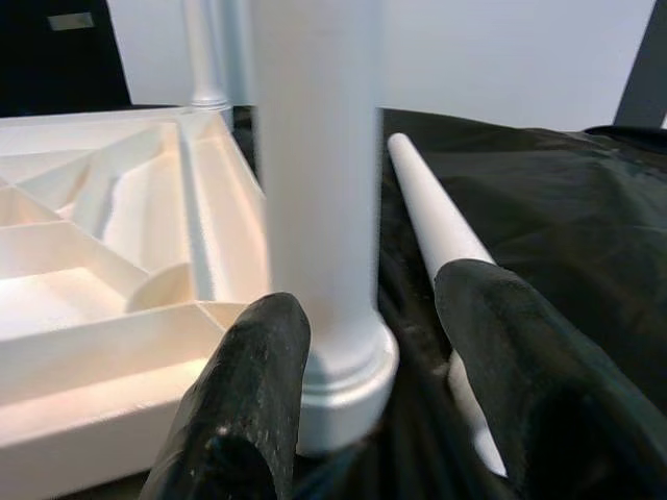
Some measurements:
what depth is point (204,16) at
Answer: 60.2 centimetres
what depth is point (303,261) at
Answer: 11.3 centimetres
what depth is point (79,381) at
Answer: 12.1 centimetres
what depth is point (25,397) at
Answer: 11.6 centimetres
